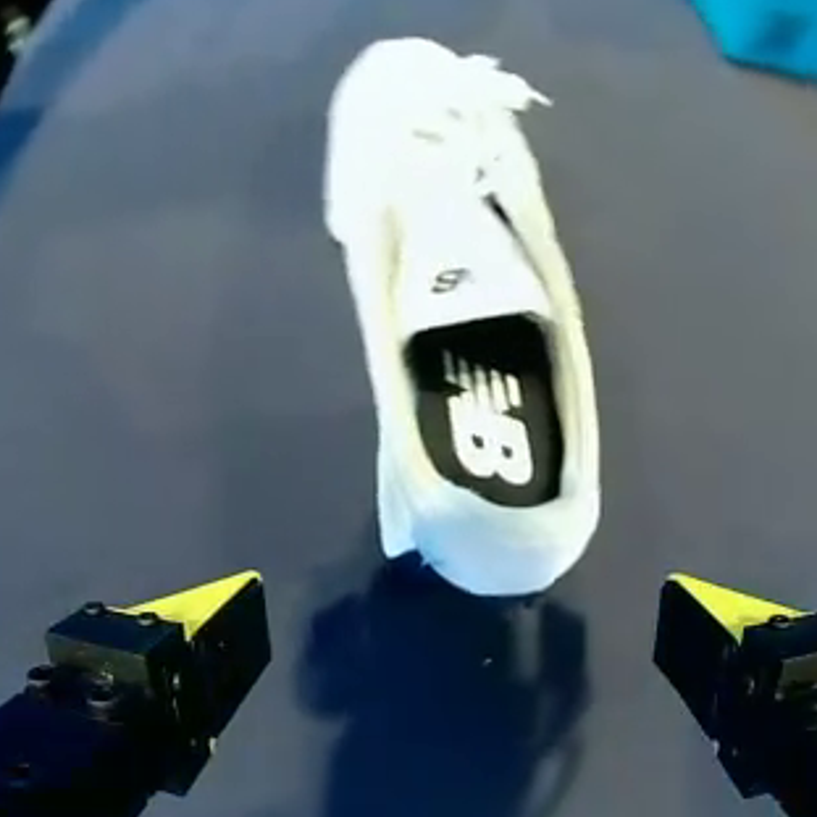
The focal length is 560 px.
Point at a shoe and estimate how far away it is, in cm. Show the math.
Pixel: (437, 216)
Edges: (360, 334), (575, 298)
Size in pixels = √((575 - 360)² + (334 - 298)²) = 218 px
True size ≈ 7.6 cm
Distance = focal length × true size / size in pixels = 560 × 7.6 / 218 = 19.5 cm
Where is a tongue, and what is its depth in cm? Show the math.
Pixel: (466, 274)
Edges: (396, 277), (524, 257)
Size in pixels = √((524 - 396)² + (277 - 257)²) = 130 px
True size ≈ 4.4 cm
Distance = focal length × true size / size in pixels = 560 × 4.4 / 130 = 19.0 cm
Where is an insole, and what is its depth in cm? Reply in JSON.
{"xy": [489, 421], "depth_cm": 22.8}
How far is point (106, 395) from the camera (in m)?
0.260
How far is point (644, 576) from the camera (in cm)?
24.8
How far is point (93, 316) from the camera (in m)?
0.273
